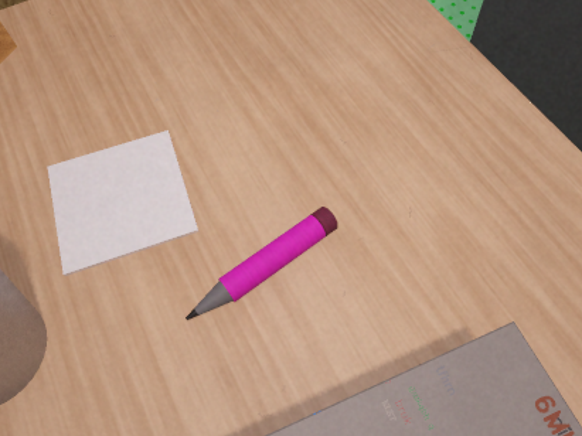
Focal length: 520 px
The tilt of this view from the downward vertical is 28°.
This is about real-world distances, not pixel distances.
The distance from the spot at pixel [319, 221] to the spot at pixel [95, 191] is 14.9 centimeters.
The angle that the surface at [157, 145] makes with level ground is 0°.
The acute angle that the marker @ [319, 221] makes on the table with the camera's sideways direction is 37°.
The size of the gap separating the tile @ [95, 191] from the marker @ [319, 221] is 3.8 centimeters.
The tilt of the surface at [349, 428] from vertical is 90°.
